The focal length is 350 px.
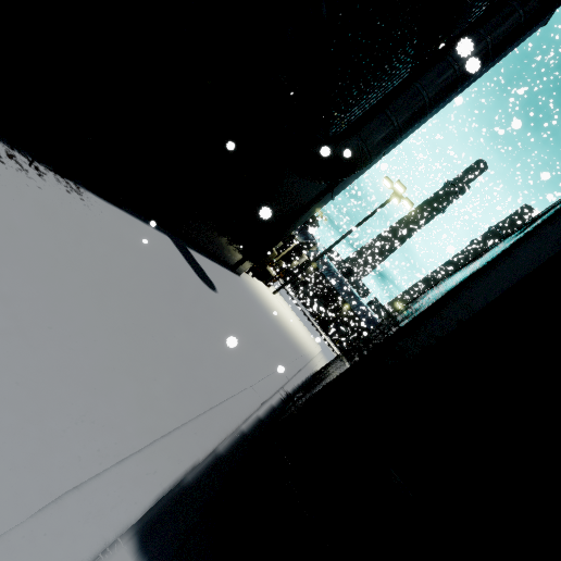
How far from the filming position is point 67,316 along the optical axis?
2941 millimetres

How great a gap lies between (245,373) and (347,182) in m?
9.93

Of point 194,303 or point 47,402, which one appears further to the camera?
point 194,303

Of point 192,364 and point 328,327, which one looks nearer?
point 192,364

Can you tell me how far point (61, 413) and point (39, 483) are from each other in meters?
0.51

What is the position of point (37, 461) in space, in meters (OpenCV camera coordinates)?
(-1.36, 1.01, 1.84)

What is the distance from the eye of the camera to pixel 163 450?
2.73 m

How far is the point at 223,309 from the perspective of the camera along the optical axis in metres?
8.00

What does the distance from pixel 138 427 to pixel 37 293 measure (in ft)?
4.60

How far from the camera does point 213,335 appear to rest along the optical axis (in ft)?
19.7

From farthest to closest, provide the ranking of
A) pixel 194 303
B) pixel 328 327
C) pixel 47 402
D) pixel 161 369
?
pixel 328 327 → pixel 194 303 → pixel 161 369 → pixel 47 402

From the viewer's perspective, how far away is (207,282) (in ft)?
28.0

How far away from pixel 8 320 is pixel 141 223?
5.08 metres

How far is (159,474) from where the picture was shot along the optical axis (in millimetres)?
2494

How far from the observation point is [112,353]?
3.12 meters

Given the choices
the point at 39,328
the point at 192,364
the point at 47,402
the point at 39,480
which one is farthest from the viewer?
the point at 192,364

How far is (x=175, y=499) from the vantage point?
9.13 ft

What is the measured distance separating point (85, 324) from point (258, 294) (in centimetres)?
1249

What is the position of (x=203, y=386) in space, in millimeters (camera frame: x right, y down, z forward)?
(-976, 1339, 4263)

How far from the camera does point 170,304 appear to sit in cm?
526

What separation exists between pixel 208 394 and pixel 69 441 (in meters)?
2.22

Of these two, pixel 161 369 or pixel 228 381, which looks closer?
pixel 161 369

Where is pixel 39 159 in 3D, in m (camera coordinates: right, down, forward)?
(-3.40, -1.69, 4.88)
